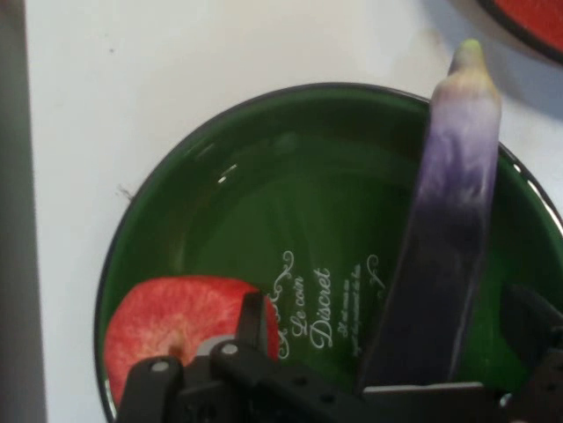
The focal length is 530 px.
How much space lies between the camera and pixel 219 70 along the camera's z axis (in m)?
0.302

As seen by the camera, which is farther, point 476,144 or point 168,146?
point 168,146

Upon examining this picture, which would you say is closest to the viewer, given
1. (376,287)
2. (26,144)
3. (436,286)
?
(436,286)

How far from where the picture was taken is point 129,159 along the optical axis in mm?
306

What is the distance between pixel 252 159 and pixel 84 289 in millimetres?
121

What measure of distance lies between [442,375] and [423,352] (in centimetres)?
1.1

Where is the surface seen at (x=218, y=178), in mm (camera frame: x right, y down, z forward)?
(-33, -17, 278)

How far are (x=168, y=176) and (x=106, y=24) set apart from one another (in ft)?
0.406

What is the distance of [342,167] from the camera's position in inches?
10.58

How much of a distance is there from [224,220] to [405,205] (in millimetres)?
93

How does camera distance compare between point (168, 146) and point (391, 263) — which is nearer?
point (391, 263)

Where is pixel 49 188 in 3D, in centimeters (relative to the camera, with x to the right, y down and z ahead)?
(-13.7, -1.3, 31.5)

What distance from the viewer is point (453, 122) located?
0.210 meters

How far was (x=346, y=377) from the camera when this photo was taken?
0.836 feet

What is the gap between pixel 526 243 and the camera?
230 millimetres

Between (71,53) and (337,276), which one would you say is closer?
(337,276)

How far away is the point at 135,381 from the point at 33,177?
0.243 m

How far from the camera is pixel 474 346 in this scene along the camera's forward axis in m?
0.242

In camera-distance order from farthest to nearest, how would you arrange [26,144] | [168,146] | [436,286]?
1. [26,144]
2. [168,146]
3. [436,286]

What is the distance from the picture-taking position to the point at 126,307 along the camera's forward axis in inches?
8.74

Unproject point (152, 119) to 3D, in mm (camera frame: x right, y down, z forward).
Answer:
(-75, -53, 307)

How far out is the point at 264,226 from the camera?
275mm

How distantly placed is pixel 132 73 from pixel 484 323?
0.234 m
